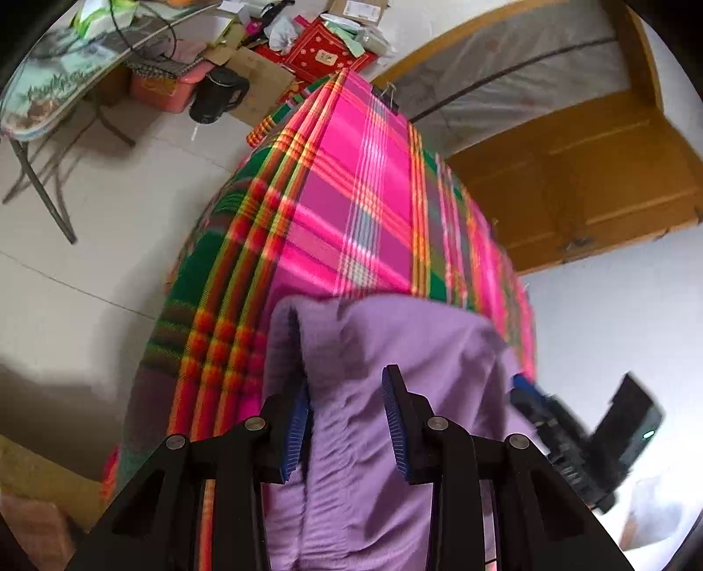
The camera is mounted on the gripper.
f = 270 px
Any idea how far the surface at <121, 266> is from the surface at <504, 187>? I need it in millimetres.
1693 millimetres.

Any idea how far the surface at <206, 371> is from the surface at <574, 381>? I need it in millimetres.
1332 millimetres.

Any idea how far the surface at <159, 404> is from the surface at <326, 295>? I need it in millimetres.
107 millimetres.

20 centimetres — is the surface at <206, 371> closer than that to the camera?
Yes.

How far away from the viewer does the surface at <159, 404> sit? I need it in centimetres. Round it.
8 centimetres.

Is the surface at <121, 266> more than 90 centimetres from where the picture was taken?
No.

